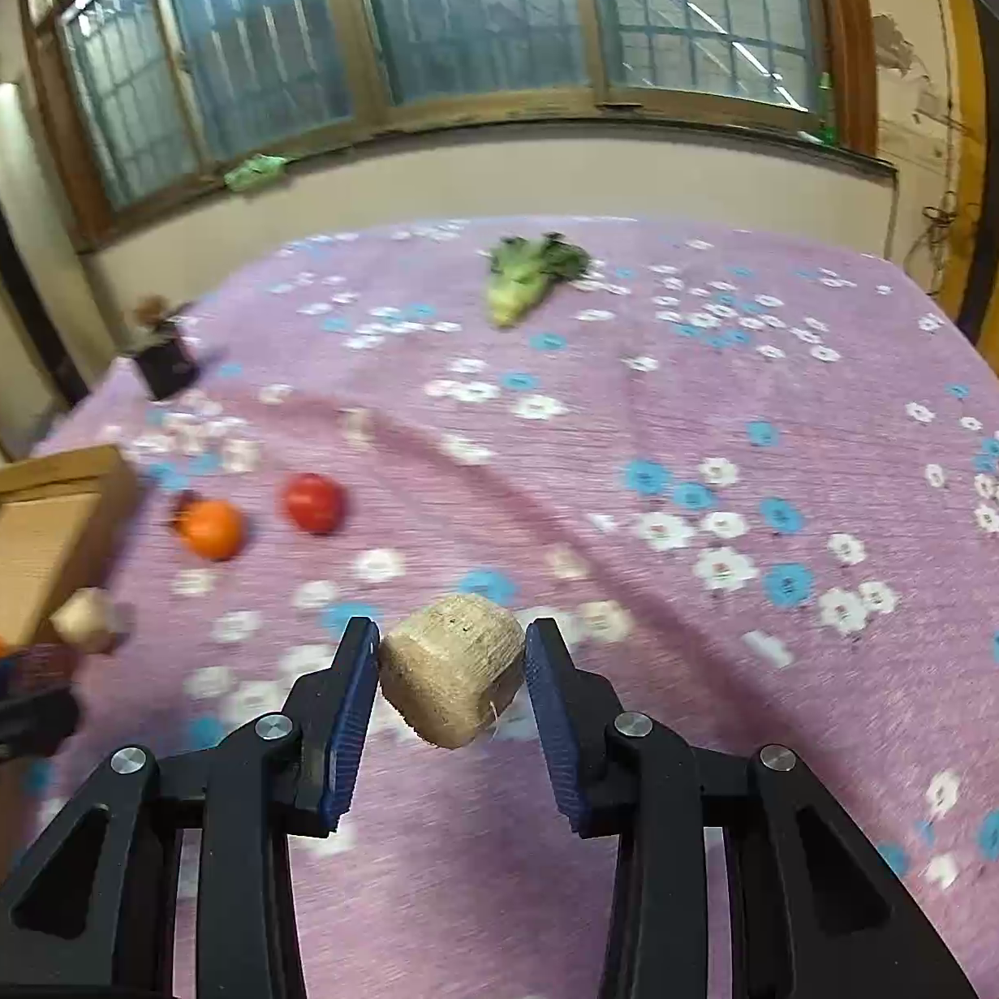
Is the beige chunk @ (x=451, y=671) over 1 inch wide?
1. Yes
2. No
1.
Which horizontal direction does the tomato @ (x=312, y=498) take toward the green vegetable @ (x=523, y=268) in this image, right or left?
1. left
2. right
2.
the move from the tomato @ (x=312, y=498) to the beige chunk @ (x=451, y=671) in camera left/right, up/down, forward/back?
1. 2.6 inches right, then 1.6 inches down, then 4.8 inches back
2. 2.6 inches left, then 1.6 inches up, then 4.8 inches back
3. 2.6 inches right, then 1.6 inches up, then 4.8 inches back
4. 2.6 inches left, then 1.6 inches down, then 4.8 inches back
1.
Against the green vegetable as a reference, what is the depth of the beige chunk relative to the camera? Select farther or closer.
1. closer
2. farther
1.
Picture-wise, does getting the green vegetable to the beige chunk require moving it down or up?
1. up
2. down
2.
Is the tomato @ (x=312, y=498) too wide for fingers limited to a 2 inches opening?
1. Yes
2. No
2.
